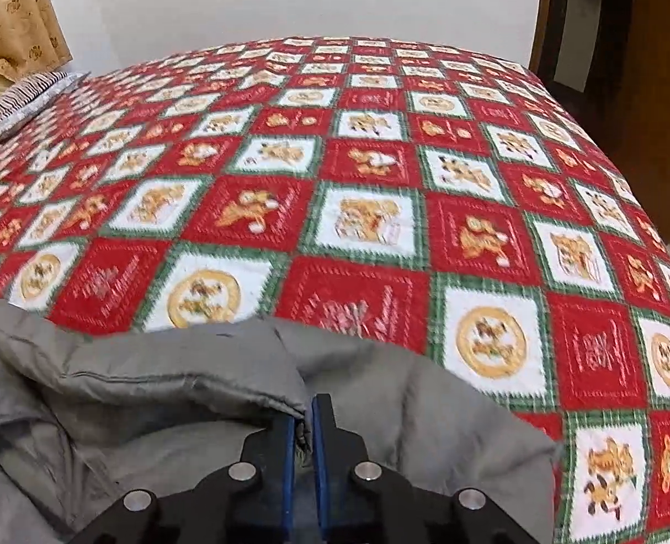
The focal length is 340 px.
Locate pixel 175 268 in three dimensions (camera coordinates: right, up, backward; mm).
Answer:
(-117, 5, -232)

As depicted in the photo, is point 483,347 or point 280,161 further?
point 280,161

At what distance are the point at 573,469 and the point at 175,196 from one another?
1.235ft

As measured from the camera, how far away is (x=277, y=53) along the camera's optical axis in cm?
66.1

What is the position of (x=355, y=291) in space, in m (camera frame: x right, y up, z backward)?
(0.014, -0.012, -0.222)

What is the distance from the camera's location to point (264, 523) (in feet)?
0.18

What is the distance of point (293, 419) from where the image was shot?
103 mm

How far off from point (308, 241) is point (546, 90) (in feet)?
2.52

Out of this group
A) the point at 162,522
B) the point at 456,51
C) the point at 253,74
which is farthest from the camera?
the point at 456,51

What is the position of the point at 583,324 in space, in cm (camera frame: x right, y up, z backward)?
(18.9, -3.1, -20.4)

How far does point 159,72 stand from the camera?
2.295 feet

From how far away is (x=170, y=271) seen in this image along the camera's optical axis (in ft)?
0.75

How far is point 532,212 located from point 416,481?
0.872ft

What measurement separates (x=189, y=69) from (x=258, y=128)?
50.2 centimetres

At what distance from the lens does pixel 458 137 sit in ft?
1.22

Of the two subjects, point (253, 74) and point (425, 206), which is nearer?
point (425, 206)

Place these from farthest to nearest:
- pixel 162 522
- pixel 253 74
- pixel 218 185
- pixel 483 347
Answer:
pixel 253 74 > pixel 218 185 > pixel 483 347 > pixel 162 522

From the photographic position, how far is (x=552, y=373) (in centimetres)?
18.1

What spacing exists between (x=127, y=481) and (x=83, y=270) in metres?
0.20

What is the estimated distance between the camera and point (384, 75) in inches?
20.89

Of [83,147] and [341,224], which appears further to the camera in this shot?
[83,147]

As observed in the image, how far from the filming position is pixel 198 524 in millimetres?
49

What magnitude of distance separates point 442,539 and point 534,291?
21.2 centimetres
